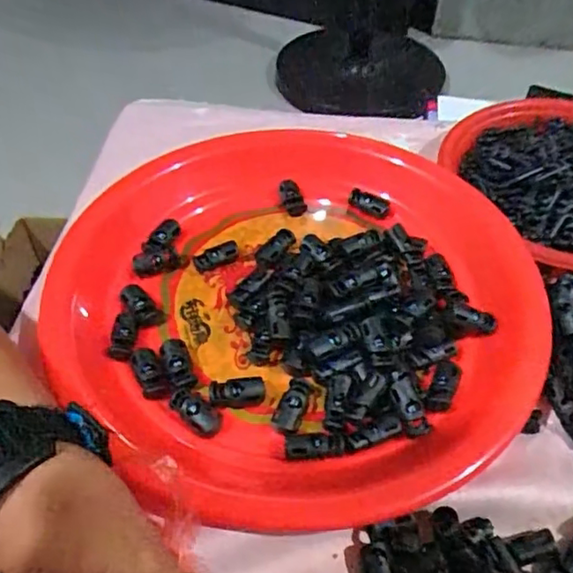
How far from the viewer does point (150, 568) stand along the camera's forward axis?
17.8 cm

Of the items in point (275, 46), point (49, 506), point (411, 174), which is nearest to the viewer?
point (49, 506)

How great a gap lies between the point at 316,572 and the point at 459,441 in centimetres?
8.4

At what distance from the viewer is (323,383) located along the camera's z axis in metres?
0.294

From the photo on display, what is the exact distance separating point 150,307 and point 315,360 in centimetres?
9.8

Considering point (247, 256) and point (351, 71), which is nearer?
point (247, 256)

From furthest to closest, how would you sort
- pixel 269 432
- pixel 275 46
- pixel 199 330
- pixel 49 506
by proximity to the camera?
pixel 275 46 > pixel 199 330 > pixel 269 432 > pixel 49 506

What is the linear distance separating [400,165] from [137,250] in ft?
0.571

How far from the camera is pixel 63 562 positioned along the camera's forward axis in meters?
0.185

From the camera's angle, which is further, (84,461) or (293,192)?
(293,192)

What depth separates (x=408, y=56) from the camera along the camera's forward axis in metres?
1.252

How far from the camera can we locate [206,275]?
34.2 centimetres

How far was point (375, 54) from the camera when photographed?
1.316m

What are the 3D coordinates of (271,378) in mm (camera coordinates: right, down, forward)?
(-7, 47, 301)

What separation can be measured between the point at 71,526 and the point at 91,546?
0.012 m

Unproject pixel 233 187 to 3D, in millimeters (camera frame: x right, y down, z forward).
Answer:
(-35, -65, 386)

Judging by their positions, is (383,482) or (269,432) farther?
(269,432)

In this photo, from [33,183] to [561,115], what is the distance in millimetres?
795

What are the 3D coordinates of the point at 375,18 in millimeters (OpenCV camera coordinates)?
(176, -529, 1156)

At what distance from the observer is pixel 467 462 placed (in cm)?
25.3

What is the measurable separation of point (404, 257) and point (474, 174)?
0.099 m

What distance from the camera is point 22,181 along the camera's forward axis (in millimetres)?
885

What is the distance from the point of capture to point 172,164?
38.5cm
